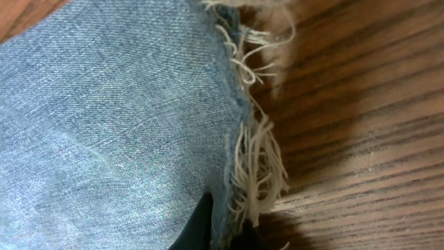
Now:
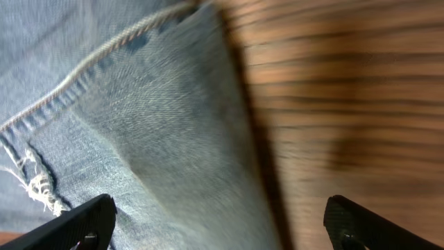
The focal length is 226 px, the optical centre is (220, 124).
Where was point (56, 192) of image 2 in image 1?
out of view
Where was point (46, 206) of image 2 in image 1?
out of view
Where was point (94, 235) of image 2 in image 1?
on the gripper
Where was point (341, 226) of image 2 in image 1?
on the gripper
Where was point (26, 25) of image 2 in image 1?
out of view
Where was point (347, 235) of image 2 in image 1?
on the gripper
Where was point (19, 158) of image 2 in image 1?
out of view
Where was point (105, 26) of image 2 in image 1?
out of view
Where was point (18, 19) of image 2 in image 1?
out of view
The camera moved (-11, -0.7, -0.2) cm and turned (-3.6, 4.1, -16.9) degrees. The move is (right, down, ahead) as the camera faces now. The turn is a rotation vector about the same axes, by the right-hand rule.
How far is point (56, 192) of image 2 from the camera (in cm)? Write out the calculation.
Match in image 1: out of view, so can't triangulate
Estimated depth ≈ 18.5 cm
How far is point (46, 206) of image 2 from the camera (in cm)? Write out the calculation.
Match in image 1: out of view, so can't triangulate
Estimated depth ≈ 19.8 cm
